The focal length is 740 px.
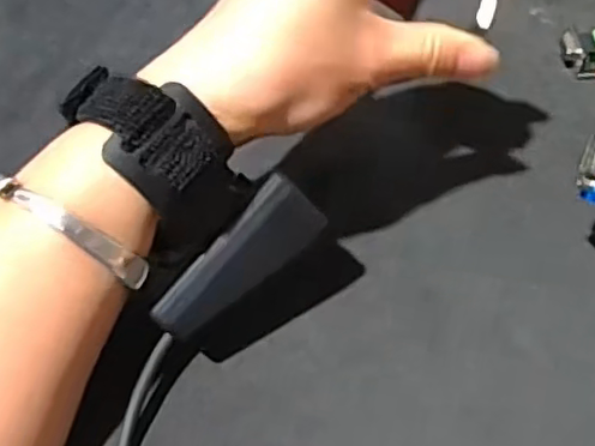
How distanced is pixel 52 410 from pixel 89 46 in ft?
0.723

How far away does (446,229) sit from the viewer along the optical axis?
0.337 meters

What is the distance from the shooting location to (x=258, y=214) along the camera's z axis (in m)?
0.263

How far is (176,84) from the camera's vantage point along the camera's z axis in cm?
23.8

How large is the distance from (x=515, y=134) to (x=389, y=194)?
8.3 centimetres

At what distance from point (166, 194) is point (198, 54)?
0.163 feet

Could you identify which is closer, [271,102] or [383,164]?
[271,102]

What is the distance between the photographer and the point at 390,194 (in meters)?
0.348

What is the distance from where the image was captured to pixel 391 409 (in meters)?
0.278

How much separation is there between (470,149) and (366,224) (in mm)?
76

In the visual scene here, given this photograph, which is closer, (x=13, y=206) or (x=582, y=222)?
(x=13, y=206)

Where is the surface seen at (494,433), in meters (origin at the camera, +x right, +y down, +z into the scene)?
(0.073, 0.077, 0.271)

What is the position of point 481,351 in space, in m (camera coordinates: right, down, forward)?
(0.073, 0.051, 0.294)

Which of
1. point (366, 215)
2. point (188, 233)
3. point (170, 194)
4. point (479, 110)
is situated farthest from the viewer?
point (479, 110)

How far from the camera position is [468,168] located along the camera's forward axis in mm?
364

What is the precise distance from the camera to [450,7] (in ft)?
0.939

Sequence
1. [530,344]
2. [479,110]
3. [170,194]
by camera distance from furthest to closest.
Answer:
[479,110], [530,344], [170,194]

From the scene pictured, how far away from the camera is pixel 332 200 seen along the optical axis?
34.2 cm

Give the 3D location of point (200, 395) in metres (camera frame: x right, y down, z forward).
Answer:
(-0.036, 0.064, 0.277)

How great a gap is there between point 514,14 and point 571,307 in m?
0.218

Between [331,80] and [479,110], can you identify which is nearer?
[331,80]

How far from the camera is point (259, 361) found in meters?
0.289

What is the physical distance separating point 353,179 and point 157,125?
139 millimetres
